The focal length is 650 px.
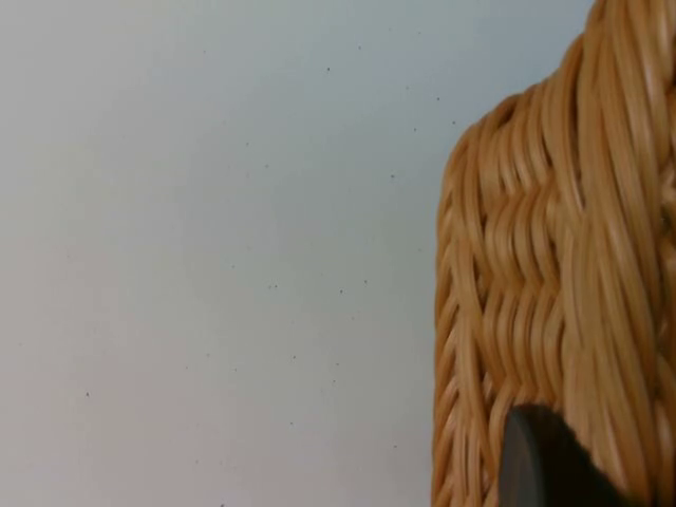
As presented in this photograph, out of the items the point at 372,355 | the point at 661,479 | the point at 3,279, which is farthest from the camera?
the point at 372,355

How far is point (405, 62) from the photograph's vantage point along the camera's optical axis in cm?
33.3

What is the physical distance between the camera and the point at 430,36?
1.128 feet

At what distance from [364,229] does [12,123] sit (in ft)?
0.494

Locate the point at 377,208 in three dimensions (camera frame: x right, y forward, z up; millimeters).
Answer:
(17, 308, 27)

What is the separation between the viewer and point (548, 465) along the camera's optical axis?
0.094 m

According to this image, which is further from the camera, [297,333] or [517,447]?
[297,333]

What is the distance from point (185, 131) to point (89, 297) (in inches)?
3.12

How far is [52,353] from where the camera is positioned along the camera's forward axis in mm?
235

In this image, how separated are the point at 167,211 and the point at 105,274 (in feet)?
0.115

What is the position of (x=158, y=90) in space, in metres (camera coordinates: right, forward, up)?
(-0.076, 0.271, 0.073)

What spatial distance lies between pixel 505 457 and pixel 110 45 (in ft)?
0.750

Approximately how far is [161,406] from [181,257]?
59 millimetres

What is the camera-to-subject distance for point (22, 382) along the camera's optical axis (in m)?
0.229

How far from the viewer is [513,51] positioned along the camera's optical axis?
14.55 inches

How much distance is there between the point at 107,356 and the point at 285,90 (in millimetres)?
141

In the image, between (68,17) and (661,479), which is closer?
(661,479)

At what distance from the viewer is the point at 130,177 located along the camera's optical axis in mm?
259

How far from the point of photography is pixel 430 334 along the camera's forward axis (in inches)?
12.21

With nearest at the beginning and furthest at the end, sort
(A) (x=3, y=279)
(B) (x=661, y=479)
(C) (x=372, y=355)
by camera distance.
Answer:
(B) (x=661, y=479) < (A) (x=3, y=279) < (C) (x=372, y=355)

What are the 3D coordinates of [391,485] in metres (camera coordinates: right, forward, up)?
(0.022, 0.286, -0.097)

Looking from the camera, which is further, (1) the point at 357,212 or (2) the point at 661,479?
(1) the point at 357,212

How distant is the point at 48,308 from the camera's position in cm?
23.7
